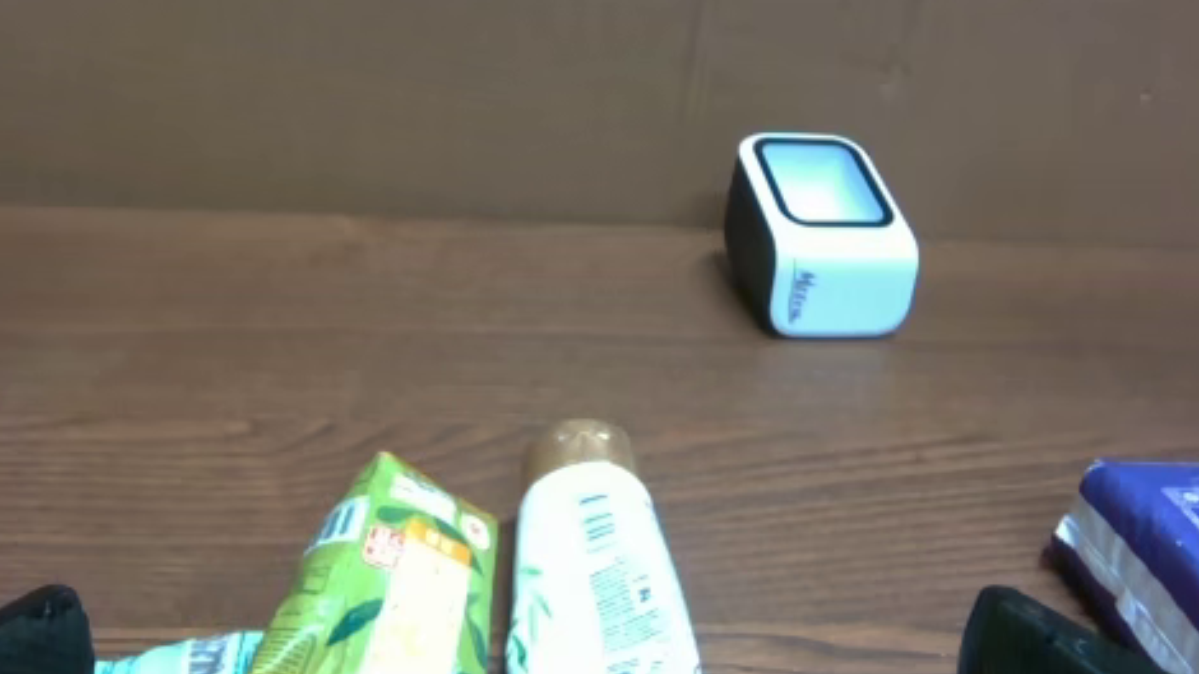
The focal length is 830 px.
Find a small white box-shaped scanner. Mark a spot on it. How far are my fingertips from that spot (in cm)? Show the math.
Where the fingertips would meet: pixel (502, 635), depth ≈ 9.5 cm
Small white box-shaped scanner: pixel (817, 233), depth ≈ 47.9 cm
Forward = object depth − fingertip depth = 47.9 − 9.5 = 38.4 cm
Right of the fingertips ≈ 17.9 cm
Down from the fingertips ≈ -9.6 cm
Total distance = √(forward² + right² + down²) = √(38.4² + 17.9² + (-9.6)²) = 43.4 cm
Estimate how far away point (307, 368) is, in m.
0.439
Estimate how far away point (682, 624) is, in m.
0.251
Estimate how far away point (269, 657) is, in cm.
22.6
